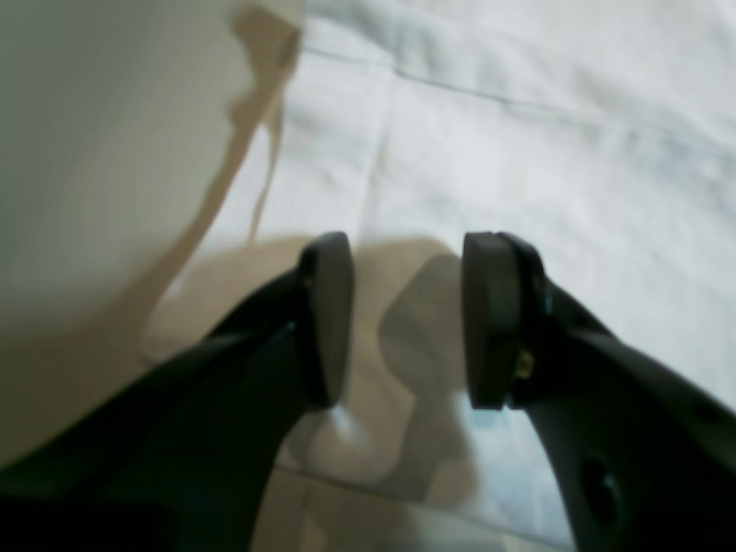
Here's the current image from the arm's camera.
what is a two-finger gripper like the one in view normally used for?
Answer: It's used to grasp and hold objects so they can be picked up and moved.
Find the distance between the spot at 607,153 and the camera. Give it in cm.
Answer: 15.0
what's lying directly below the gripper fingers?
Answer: A piece of white fabric is lying below the gripper fingers.
distance the spot at pixel 600,399 and the spot at 607,153
Give it in cm.
Answer: 12.0
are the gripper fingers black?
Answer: Yes, they're black.
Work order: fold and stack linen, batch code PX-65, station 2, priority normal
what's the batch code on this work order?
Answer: PX-65
Work out how far the spot at pixel 665,110 is from the camera's viewpoint. Give it in cm.
Answer: 15.0
